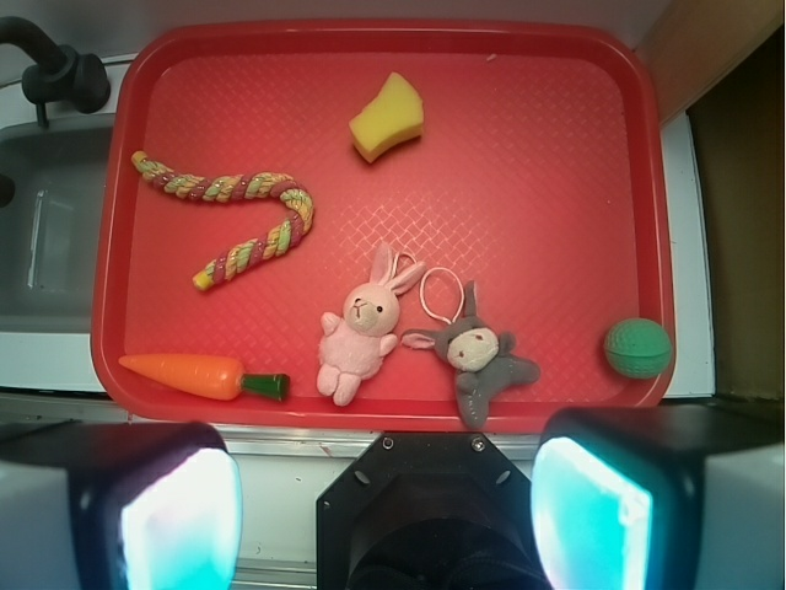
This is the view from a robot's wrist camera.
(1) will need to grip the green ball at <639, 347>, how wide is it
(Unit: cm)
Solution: 4.1 centimeters
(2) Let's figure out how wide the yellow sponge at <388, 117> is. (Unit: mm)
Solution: 38 millimeters
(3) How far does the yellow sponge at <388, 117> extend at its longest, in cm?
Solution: 5.9 centimeters
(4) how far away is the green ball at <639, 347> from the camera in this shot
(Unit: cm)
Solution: 24.9 centimeters
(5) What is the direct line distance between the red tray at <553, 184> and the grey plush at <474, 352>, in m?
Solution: 0.143 meters
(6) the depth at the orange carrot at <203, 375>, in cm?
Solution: 26.8 centimeters
